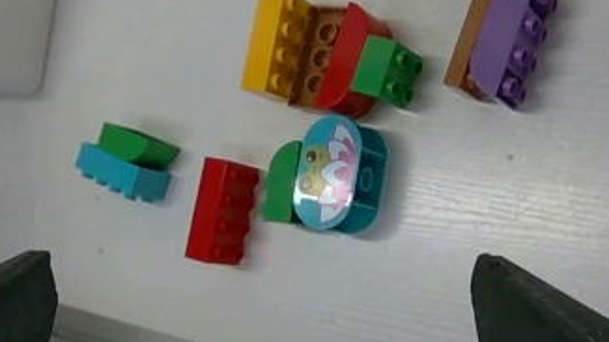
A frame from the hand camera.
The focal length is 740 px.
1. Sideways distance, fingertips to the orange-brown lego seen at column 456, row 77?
right: 0.09 m
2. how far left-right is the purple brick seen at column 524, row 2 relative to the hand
right: 0.12 m
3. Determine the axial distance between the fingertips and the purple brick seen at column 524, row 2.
0.21 m
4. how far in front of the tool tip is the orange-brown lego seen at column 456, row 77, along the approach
0.19 m
